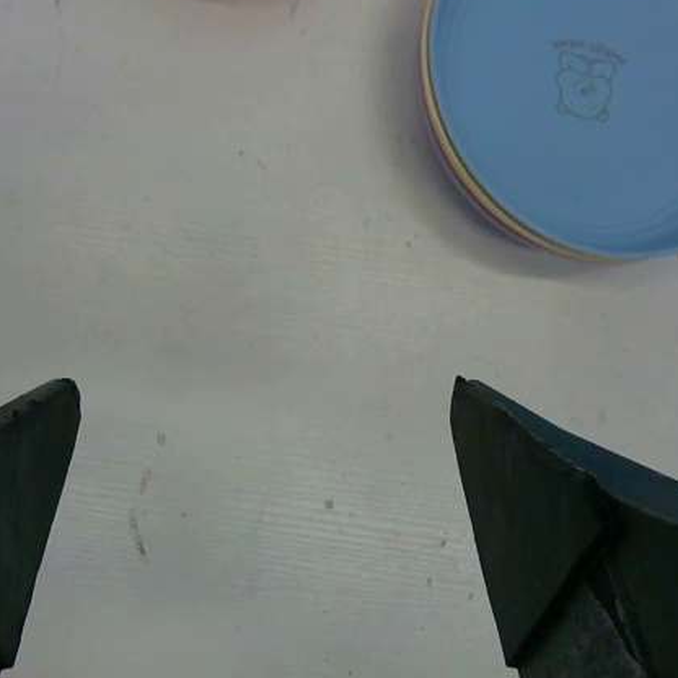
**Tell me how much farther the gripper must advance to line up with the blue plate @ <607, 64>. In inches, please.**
9.9

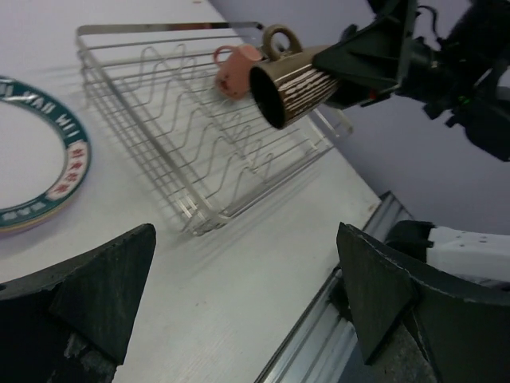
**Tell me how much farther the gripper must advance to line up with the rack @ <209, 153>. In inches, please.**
12.9

